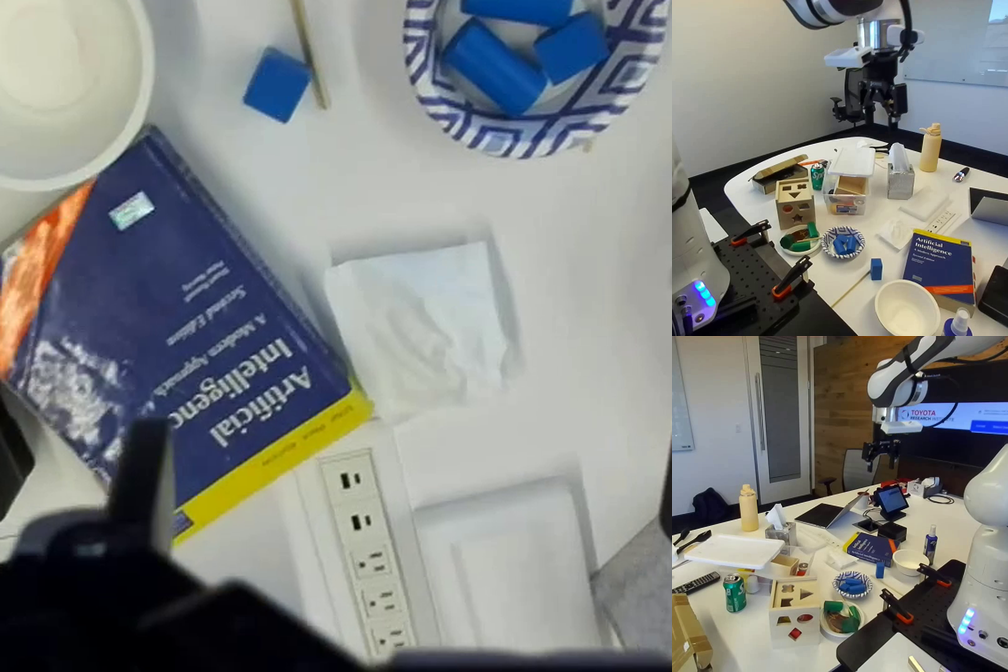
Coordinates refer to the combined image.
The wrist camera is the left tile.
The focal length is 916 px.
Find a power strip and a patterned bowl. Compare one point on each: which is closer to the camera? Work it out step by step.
Power strip: at (370, 559), depth: about 72.4 cm
Patterned bowl: at (630, 71), depth: about 54.3 cm
Depths: 54.3 < 72.4
Answer: patterned bowl
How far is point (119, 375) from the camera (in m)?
0.626
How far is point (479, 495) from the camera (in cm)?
70.0
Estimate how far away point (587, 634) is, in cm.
73.5
